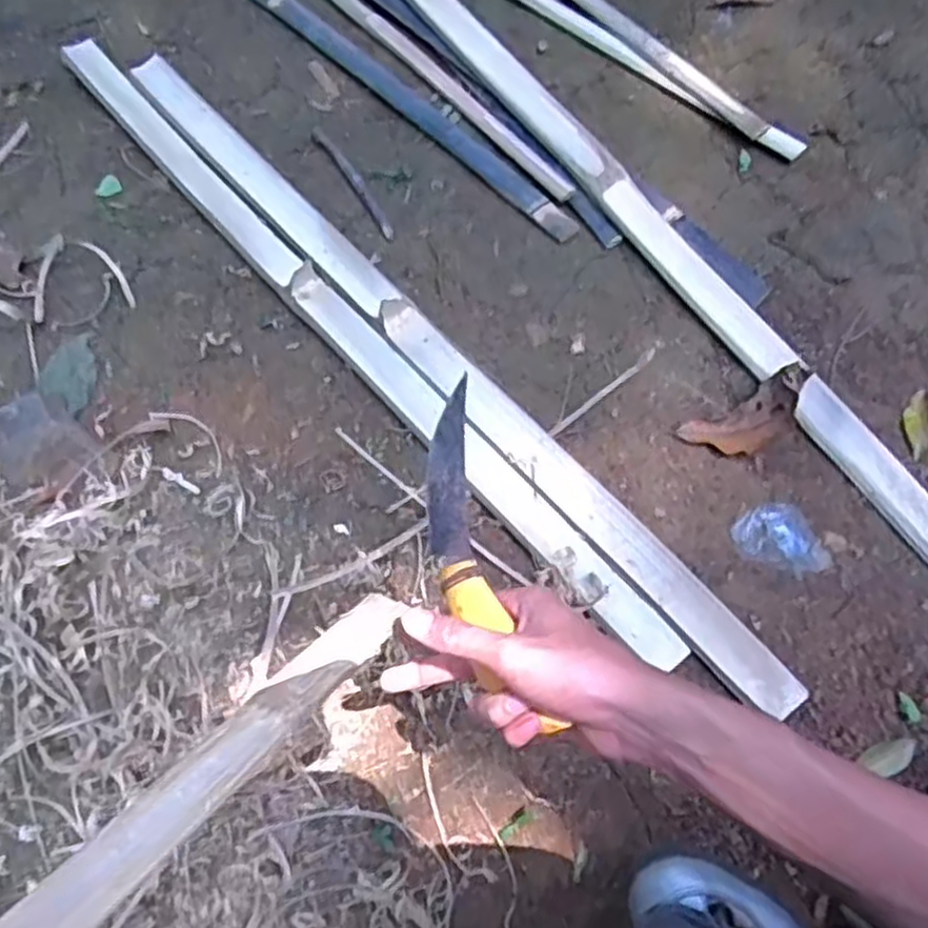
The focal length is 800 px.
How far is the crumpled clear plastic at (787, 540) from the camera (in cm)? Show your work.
Opposite edges: (733, 541), (820, 541)
True size ≈ 7.7 cm
Size in the image = 820 - 733 = 87 px
Depth = focal length * true size / size in the image = 800 * 7.7 / 87 = 70.8 cm
